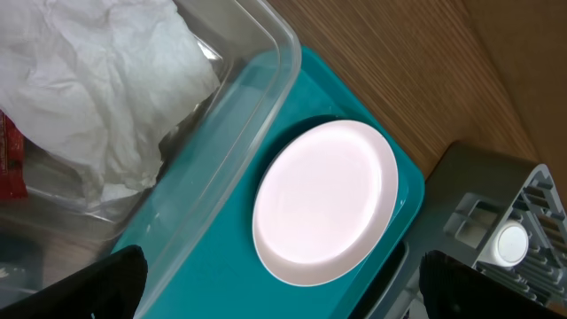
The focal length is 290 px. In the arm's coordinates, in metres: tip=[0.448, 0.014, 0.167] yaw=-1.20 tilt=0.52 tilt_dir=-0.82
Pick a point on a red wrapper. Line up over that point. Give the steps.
Red wrapper: pixel (14, 167)
Going straight down, the gripper lands at: (188, 153)
Error right in the picture ≈ -0.101 m
Error up in the picture ≈ 0.009 m, ignoring height (the point only appears below the landing spot because of the viewpoint)
Picture right, in the arm's axes = (cos(yaw), sin(yaw)) = (cos(-1.20), sin(-1.20)) = (0.362, -0.932)
Picture up, in the arm's axes = (-sin(yaw), cos(yaw)) = (0.932, 0.362)
Move = error right × picture right + error up × picture up = -0.101 × (0.362, -0.932) + 0.009 × (0.932, 0.362) = (-0.028, 0.097) m
Target = tip + move = (0.448, 0.014) + (-0.028, 0.097) = (0.420, 0.111) m
Length of the move = √((-0.028)² + 0.097²) = 0.101 m
Lined up already (within 0.02 m)? 0.101 ≥ 0.02, so no
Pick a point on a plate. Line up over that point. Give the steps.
Plate: pixel (328, 191)
Going straight down, the gripper lands at: (188, 153)
Error right in the picture ≈ 0.146 m
Error up in the picture ≈ -0.060 m
Picture right, in the arm's axes = (cos(yaw), sin(yaw)) = (cos(-1.20), sin(-1.20)) = (0.362, -0.932)
Picture up, in the arm's axes = (-sin(yaw), cos(yaw)) = (0.932, 0.362)
Move = error right × picture right + error up × picture up = 0.146 × (0.362, -0.932) + (-0.060) × (0.932, 0.362) = (-0.003, -0.158) m
Target = tip + move = (0.448, 0.014) + (-0.003, -0.158) = (0.445, -0.144) m
Length of the move = √((-0.003)² + (-0.158)²) = 0.158 m
Lined up already (within 0.02 m)? 0.158 ≥ 0.02, so no
